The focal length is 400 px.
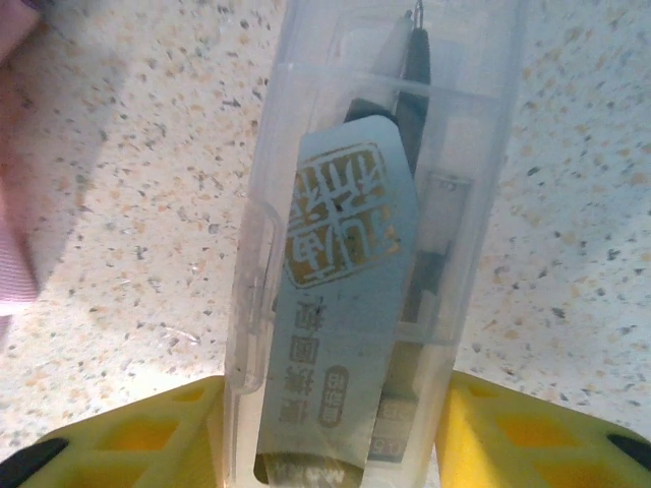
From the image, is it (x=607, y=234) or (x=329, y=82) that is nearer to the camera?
(x=329, y=82)

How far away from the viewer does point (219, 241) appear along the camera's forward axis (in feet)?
0.41

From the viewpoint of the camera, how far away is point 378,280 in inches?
2.93

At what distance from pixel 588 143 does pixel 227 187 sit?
10.7 cm

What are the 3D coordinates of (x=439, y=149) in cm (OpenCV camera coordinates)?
(2.2, -1.9, 7.8)

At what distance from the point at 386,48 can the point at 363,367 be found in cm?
6.4

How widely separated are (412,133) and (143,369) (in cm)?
11.5

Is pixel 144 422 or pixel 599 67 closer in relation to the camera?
pixel 144 422

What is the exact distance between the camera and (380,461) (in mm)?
81

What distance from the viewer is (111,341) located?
0.13 metres

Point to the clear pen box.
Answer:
[376,254]

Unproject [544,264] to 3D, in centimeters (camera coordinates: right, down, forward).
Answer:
(6.6, 0.5, 11.9)

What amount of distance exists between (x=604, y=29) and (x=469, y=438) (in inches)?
4.53

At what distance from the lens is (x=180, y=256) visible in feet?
0.41

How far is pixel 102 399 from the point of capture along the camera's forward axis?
13.5 centimetres

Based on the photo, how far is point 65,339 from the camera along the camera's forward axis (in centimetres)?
13.3

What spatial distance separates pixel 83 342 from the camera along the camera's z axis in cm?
13.3
